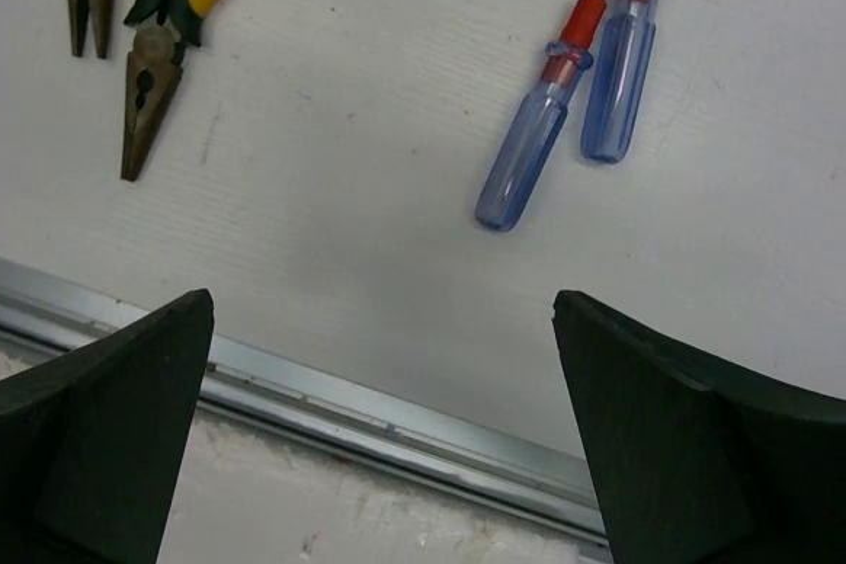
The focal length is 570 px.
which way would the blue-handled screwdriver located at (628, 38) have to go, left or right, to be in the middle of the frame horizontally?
Left.

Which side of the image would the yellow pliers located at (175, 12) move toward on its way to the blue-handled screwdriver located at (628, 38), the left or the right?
Right.

